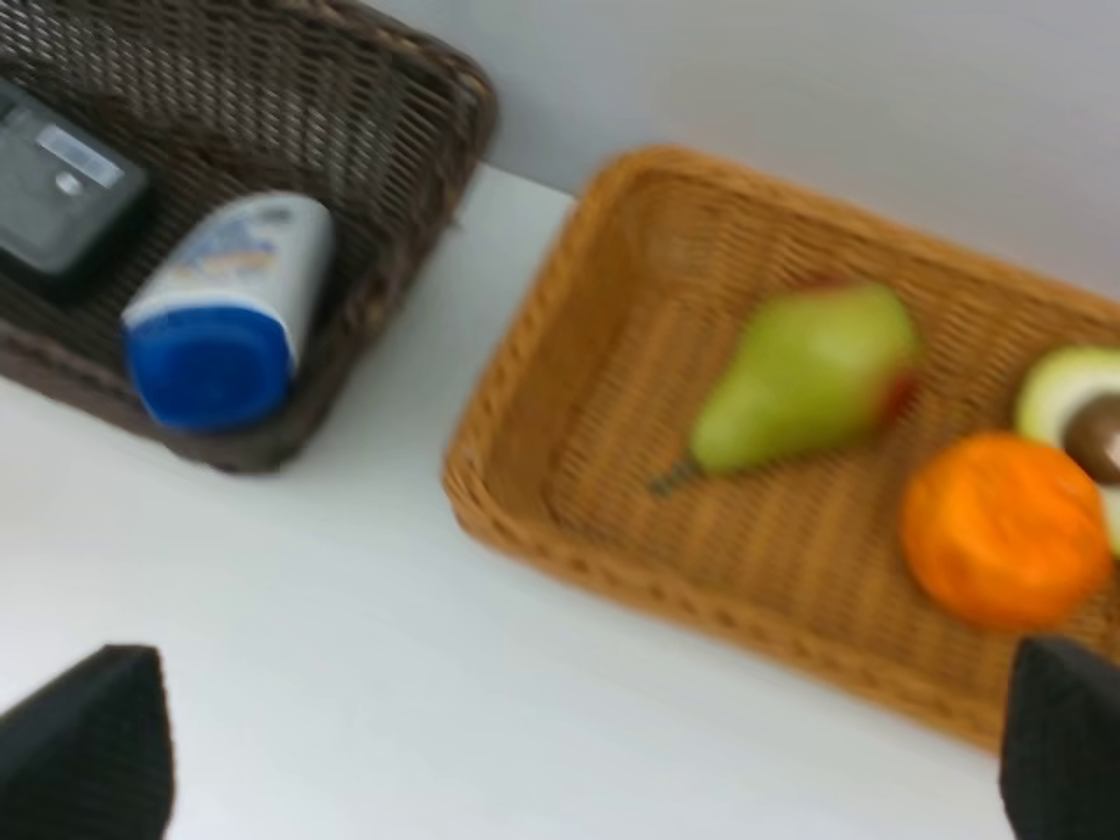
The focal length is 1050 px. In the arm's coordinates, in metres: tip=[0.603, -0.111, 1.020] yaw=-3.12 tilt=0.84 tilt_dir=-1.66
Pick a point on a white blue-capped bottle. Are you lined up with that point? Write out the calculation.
White blue-capped bottle: pixel (230, 314)
Going straight down, the gripper lands: below the image
Offset right in the image ~ -0.088 m
Offset up in the image ~ 0.155 m
Image right, in the arm's axes = (cos(yaw), sin(yaw)) = (cos(-3.12), sin(-3.12)) = (-1.000, -0.022)
Image up, in the arm's axes = (-sin(yaw), cos(yaw)) = (0.022, -1.000)
Move = offset right * image right + offset up * image up = -0.088 * (-1.000, -0.022) + 0.155 * (0.022, -1.000) = (0.091, -0.153) m
Goal = tip + move = (0.603, -0.111) + (0.091, -0.153) = (0.694, -0.264) m
Distance to move = sqrt(0.091**2 + (-0.153)**2) = 0.178 m
Lined up (within 0.02 m)? 0.178 >= 0.02, so no
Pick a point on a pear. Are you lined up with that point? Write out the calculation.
Pear: pixel (805, 375)
Going straight down, the gripper lands: below the image
Offset right in the image ~ 0.113 m
Offset up in the image ~ 0.160 m
Image right, in the arm's axes = (cos(yaw), sin(yaw)) = (cos(-3.12), sin(-3.12)) = (-1.000, -0.022)
Image up, in the arm's axes = (-sin(yaw), cos(yaw)) = (0.022, -1.000)
Move = offset right * image right + offset up * image up = 0.113 * (-1.000, -0.022) + 0.160 * (0.022, -1.000) = (-0.109, -0.162) m
Goal = tip + move = (0.603, -0.111) + (-0.109, -0.162) = (0.494, -0.273) m
Distance to move = sqrt((-0.109)**2 + (-0.162)**2) = 0.195 m
Lined up (within 0.02 m)? 0.195 >= 0.02, so no
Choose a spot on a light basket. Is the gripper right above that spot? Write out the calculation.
Light basket: pixel (527, 387)
Going straight down, the gripper lands: below the image
Offset right in the image ~ 0.011 m
Offset up in the image ~ 0.158 m
Image right, in the arm's axes = (cos(yaw), sin(yaw)) = (cos(-3.12), sin(-3.12)) = (-1.000, -0.022)
Image up, in the arm's axes = (-sin(yaw), cos(yaw)) = (0.022, -1.000)
Move = offset right * image right + offset up * image up = 0.011 * (-1.000, -0.022) + 0.158 * (0.022, -1.000) = (-0.008, -0.158) m
Goal = tip + move = (0.603, -0.111) + (-0.008, -0.158) = (0.595, -0.269) m
Distance to move = sqrt((-0.008)**2 + (-0.158)**2) = 0.158 m
Lined up (within 0.02 m)? 0.158 >= 0.02, so no
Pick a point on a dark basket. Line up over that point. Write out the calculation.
Dark basket: pixel (422, 142)
Going straight down, the gripper lands: below the image
Offset right in the image ~ -0.031 m
Offset up in the image ~ 0.264 m
Image right, in the arm's axes = (cos(yaw), sin(yaw)) = (cos(-3.12), sin(-3.12)) = (-1.000, -0.022)
Image up, in the arm's axes = (-sin(yaw), cos(yaw)) = (0.022, -1.000)
Move = offset right * image right + offset up * image up = -0.031 * (-1.000, -0.022) + 0.264 * (0.022, -1.000) = (0.037, -0.263) m
Goal = tip + move = (0.603, -0.111) + (0.037, -0.263) = (0.640, -0.374) m
Distance to move = sqrt(0.037**2 + (-0.263)**2) = 0.266 m
Lined up already (within 0.02 m)? 0.266 >= 0.02, so no
